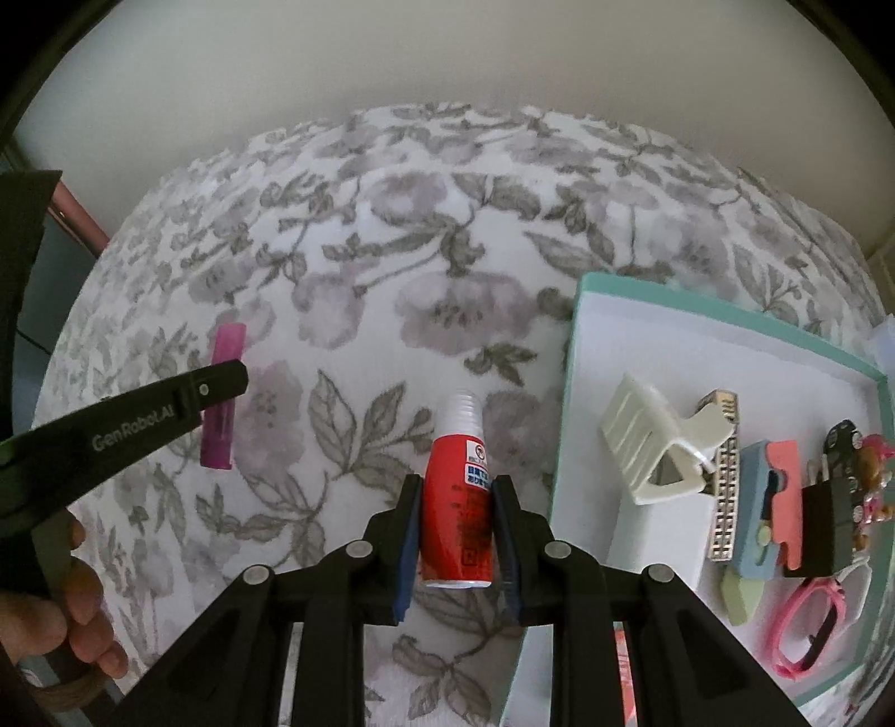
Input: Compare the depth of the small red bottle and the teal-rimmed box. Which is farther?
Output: the teal-rimmed box
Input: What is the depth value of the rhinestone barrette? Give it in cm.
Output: about 11.7 cm
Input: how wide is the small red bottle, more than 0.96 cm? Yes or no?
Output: yes
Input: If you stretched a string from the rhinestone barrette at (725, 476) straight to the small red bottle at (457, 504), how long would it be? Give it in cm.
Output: about 12.2 cm
